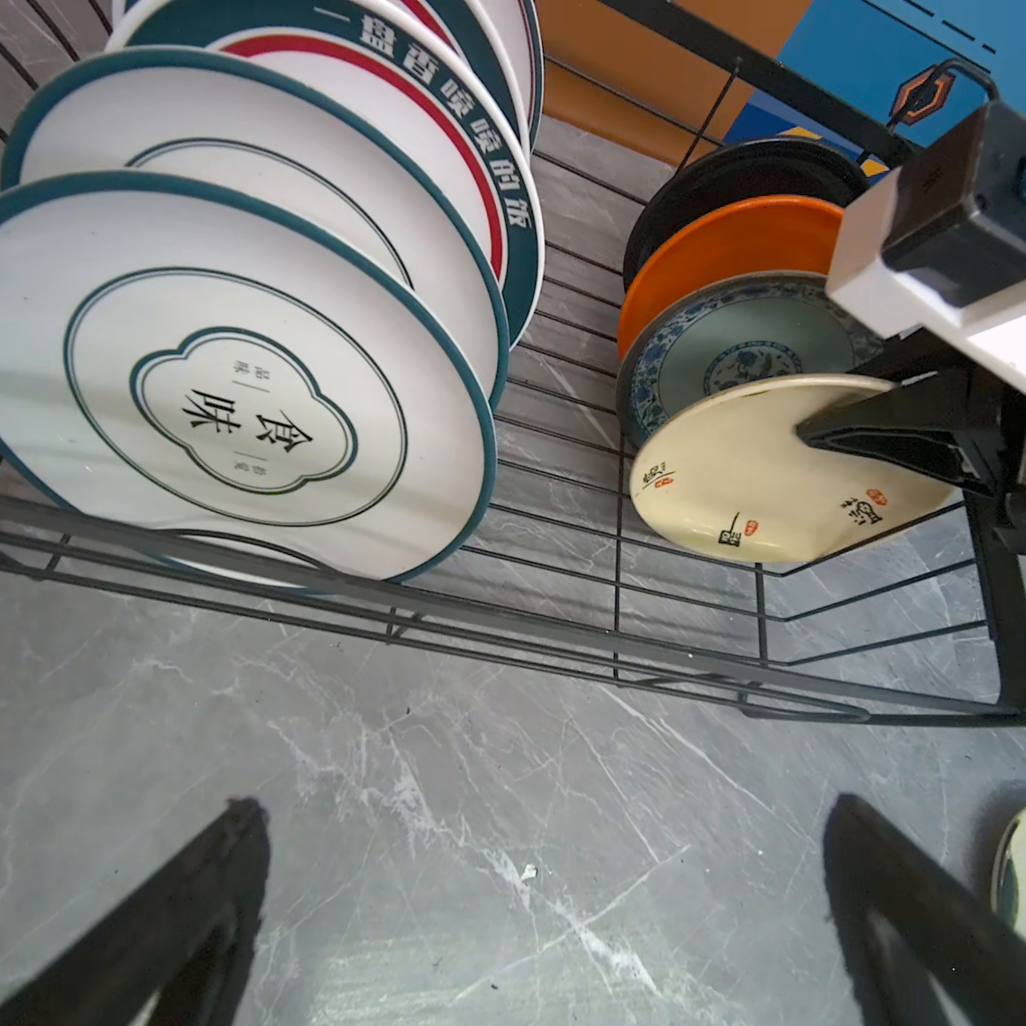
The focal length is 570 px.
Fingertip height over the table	202 millimeters
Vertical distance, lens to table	302 millimeters
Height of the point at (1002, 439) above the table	199 millimeters
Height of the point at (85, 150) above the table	133 millimeters
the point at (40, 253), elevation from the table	135 millimeters
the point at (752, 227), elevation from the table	129 millimeters
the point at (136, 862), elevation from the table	0 millimeters
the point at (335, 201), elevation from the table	139 millimeters
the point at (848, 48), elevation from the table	113 millimeters
